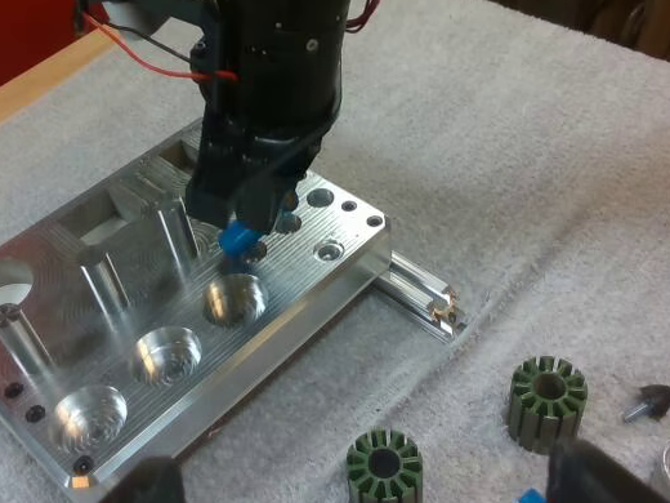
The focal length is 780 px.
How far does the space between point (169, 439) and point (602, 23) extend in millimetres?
1017

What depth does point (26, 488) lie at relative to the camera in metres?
0.434

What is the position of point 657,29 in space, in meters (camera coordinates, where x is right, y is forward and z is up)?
(0.455, 1.123, 0.313)

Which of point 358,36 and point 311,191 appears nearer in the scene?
point 311,191

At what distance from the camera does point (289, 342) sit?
0.446 metres

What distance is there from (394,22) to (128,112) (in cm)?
25.1

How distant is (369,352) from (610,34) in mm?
894

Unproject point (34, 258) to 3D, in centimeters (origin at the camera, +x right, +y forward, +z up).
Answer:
(-18.2, 47.7, -0.4)

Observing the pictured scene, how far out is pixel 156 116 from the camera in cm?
64.6

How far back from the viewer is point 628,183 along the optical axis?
556 mm

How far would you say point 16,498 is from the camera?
43.0cm

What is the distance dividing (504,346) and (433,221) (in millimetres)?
113

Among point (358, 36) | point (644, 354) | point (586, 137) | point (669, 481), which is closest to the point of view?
point (669, 481)

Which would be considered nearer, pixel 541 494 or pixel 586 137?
pixel 541 494

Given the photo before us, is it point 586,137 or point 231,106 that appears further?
point 586,137

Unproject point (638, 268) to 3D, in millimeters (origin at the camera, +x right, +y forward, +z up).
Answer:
(193, 504, -11)

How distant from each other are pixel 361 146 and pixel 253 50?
28.6cm

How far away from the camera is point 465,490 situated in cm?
41.3

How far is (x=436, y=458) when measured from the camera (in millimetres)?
426

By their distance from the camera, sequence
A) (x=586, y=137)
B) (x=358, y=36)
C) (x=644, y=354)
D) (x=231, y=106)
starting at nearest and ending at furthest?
1. (x=231, y=106)
2. (x=644, y=354)
3. (x=586, y=137)
4. (x=358, y=36)

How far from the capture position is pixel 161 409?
1.315 feet

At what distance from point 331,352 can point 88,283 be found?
0.487ft

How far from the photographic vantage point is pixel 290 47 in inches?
12.59
